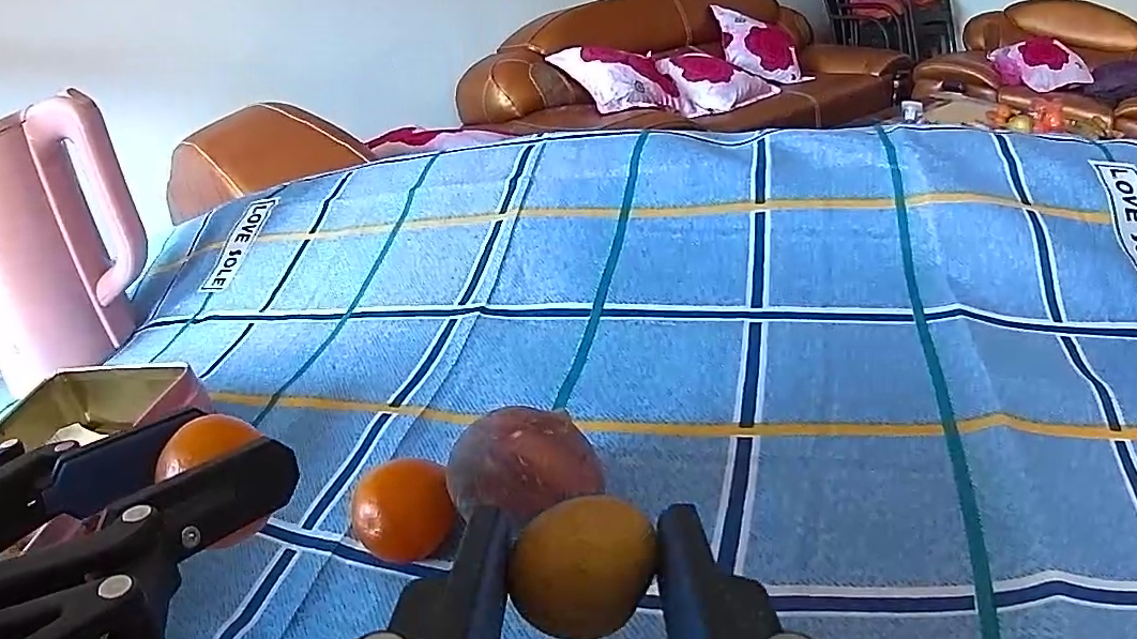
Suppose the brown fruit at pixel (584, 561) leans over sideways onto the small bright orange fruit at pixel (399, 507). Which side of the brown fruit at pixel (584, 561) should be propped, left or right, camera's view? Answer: left
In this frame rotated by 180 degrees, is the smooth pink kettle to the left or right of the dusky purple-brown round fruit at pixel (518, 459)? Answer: right
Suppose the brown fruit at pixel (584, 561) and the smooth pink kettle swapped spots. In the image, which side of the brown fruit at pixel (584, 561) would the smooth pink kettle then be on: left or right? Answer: right
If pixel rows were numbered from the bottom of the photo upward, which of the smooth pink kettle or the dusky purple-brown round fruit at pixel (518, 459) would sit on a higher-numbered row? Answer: the smooth pink kettle
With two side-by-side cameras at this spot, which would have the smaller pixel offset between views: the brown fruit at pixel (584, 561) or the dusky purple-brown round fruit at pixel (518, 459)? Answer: the dusky purple-brown round fruit
